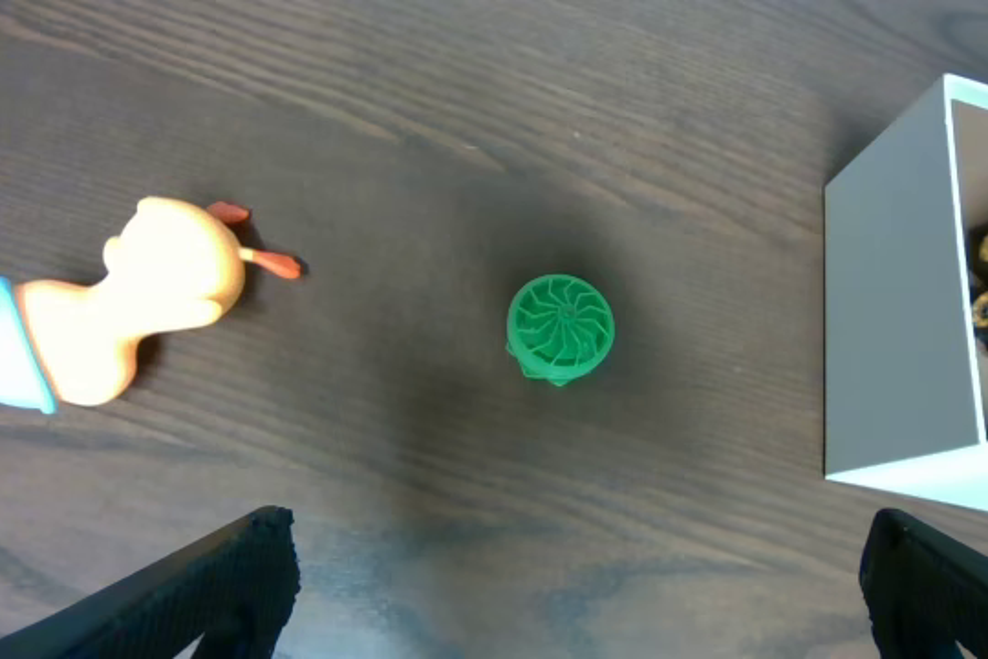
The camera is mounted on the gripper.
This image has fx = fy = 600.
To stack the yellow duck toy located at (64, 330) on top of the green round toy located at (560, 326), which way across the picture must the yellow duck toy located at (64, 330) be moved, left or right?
Right

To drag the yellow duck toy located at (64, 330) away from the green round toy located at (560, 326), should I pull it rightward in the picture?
No

